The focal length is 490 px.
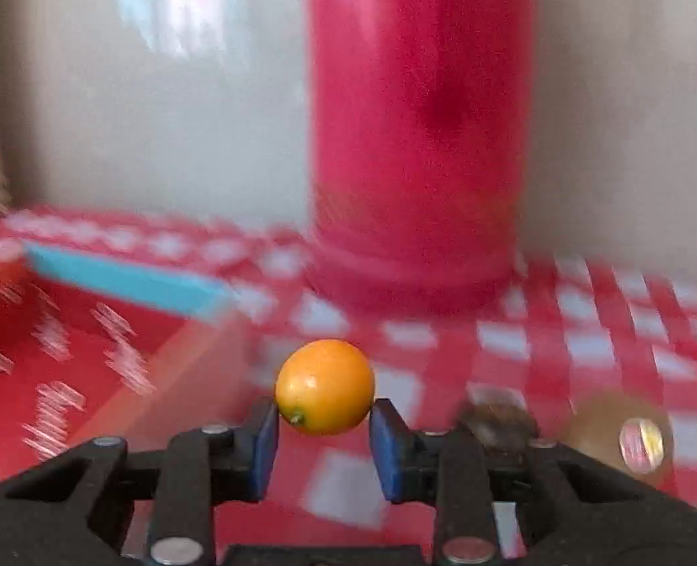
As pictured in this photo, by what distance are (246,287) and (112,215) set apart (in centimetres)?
23.2

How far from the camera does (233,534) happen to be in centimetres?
17.1

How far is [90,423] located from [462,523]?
0.691 ft

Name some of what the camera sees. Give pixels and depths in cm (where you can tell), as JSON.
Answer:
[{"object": "red tray", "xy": [5, 374], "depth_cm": 23.8}, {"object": "small orange fruit", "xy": [325, 387]}, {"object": "checked tablecloth", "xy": [670, 347], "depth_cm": 27.2}]

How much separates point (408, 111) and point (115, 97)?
37.4cm

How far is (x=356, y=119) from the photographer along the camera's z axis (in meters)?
0.264

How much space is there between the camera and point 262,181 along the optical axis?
0.461 metres

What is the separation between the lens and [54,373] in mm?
244

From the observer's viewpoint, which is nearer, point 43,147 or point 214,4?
point 214,4

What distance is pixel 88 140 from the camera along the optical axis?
0.501 meters

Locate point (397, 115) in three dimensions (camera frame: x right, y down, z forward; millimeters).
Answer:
(26, -88, 250)

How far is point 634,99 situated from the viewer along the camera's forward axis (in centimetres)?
33.5

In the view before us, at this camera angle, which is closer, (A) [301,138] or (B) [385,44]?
(B) [385,44]

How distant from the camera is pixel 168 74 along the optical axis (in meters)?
0.440

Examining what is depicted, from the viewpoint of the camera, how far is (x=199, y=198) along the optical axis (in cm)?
49.1

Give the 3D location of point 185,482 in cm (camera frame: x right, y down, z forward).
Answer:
(-2.7, 3.3, 7.3)

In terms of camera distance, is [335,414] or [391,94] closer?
[335,414]

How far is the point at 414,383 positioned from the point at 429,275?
69 mm
